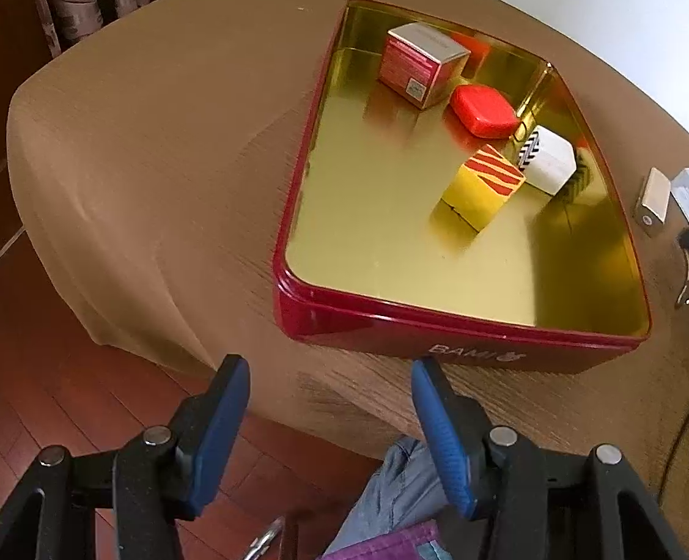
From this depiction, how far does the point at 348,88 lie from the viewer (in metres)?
0.239

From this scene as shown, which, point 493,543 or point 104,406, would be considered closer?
point 493,543

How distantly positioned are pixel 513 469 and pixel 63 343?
2.862ft

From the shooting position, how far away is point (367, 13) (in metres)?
0.223

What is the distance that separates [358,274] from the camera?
0.181m

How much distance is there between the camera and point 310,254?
182 mm

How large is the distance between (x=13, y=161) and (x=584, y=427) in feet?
1.693

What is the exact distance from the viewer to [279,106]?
0.232 m

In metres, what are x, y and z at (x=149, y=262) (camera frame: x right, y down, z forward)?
(-0.105, -0.008, 0.183)

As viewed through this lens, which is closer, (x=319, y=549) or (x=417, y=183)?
(x=417, y=183)

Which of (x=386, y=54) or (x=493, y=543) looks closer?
(x=493, y=543)

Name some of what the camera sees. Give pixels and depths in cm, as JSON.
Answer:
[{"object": "red-and-silver cardboard box", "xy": [422, 64], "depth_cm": 21.0}, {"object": "red rounded-square case", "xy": [483, 112], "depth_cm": 23.0}]

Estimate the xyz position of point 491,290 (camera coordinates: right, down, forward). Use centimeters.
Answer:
(7.8, 0.6, 18.9)

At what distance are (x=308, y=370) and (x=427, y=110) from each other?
0.192m

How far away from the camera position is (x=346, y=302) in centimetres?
12.0

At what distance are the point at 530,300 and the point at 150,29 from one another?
15.34 inches

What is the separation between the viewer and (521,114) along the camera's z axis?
0.262 meters

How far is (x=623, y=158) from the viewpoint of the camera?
0.288 m
